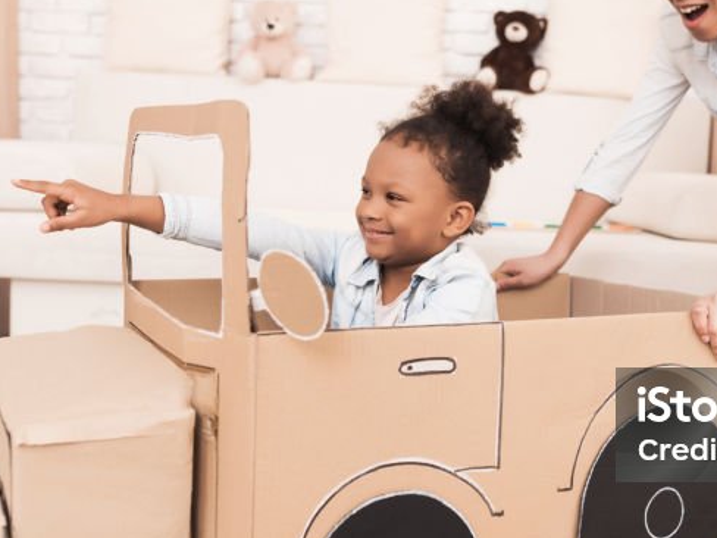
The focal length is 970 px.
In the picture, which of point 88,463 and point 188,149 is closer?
point 88,463

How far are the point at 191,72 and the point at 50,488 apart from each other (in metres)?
2.05

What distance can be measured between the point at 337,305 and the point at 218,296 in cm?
15

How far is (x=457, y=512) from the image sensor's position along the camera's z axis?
0.92 metres

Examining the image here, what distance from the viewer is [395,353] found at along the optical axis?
0.87 metres

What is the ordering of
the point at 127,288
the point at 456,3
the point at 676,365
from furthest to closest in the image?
the point at 456,3
the point at 127,288
the point at 676,365

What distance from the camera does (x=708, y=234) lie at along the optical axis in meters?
2.06

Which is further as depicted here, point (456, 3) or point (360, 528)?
point (456, 3)

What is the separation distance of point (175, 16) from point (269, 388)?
2105 mm

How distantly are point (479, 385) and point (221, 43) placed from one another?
2036 millimetres

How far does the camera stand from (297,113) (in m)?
2.62

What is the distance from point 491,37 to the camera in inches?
109

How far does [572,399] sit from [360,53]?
1.88 meters

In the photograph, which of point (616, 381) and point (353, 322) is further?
point (353, 322)

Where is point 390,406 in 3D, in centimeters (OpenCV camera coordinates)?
(3, 12, 87)

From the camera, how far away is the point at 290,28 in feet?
8.88

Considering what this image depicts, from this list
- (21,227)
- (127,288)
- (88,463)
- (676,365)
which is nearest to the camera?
(88,463)

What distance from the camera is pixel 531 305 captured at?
142 cm

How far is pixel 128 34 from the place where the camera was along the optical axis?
2729 millimetres

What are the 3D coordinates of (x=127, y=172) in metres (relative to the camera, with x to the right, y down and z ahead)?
(-0.28, -0.12, 1.22)

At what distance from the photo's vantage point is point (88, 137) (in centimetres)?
266

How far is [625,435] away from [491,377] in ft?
0.65

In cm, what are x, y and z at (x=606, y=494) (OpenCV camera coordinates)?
(26, 24, 100)
